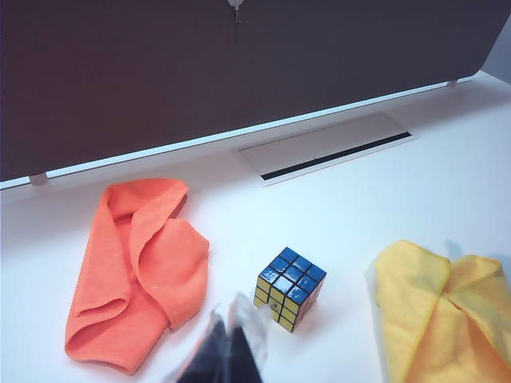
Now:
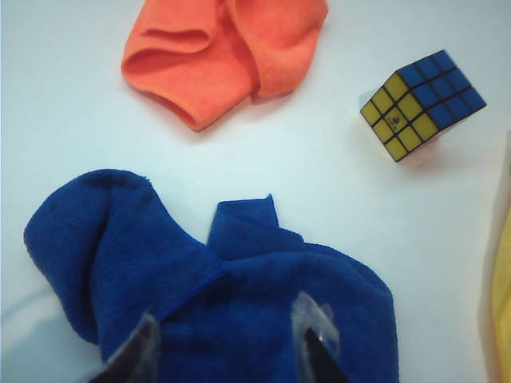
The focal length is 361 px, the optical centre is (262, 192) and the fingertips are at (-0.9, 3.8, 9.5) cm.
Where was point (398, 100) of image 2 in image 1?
[268, 292]
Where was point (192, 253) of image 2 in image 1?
out of view
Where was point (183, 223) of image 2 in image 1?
out of view
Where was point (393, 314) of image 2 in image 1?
out of view
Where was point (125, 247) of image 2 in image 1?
out of view
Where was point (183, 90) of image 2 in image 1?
[114, 348]
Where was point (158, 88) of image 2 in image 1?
[95, 354]
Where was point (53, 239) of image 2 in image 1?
out of view
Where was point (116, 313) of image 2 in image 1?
out of view
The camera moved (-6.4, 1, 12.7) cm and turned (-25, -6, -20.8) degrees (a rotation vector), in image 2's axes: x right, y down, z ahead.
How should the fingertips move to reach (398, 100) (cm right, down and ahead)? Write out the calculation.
Match in image 1: (268, 292)
Lens distortion: small
Without the rotation = (268, 292) rotated by (25, 6, 20.8) degrees = (298, 137)
Parallax in x = 298 - 398 = -100 px
Pixels from centre = 298 - 262 = 36 px
Depth = (focal length × move right - pixels from centre × move ahead) / parallax = (361 × (-6.4) - 36 × 12.7) / (-100) = (-2310.4 - 457.2) / (-100) = -2767.6 / (-100) = 27.7 cm
Right of the camera = (x - centre x) × depth / focal length = (398 - 262) × 27.7 / 361 = 10.4 cm
Down from the camera = (y - centre y) × depth / focal length = (100 - 192) × 27.7 / 361 = -7.1 cm
From the fingertips = (right, down, depth) - fingertips = (10.4, -7.1, 27.7) - (-0.9, 3.8, 9.5) = (11.3, -10.9, 18.2) cm
If I closed now, would that point be between the fingertips? no
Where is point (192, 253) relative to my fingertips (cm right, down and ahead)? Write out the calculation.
Match in image 1: out of view, so can't triangulate
Depth by eye ≈ 21.5 cm
Right of the camera = (x - centre x) × depth / focal length = (192 - 262) × 21.5 / 361 = -4.2 cm
Down from the camera = (y - centre y) × depth / focal length = (253 - 192) × 21.5 / 361 = 3.6 cm
From the fingertips = (right, down, depth) - fingertips = (-4.2, 3.6, 21.5) - (-0.9, 3.8, 9.5) = (-3.3, -0.2, 12.0) cm
If I closed now, would that point be between the fingertips? no
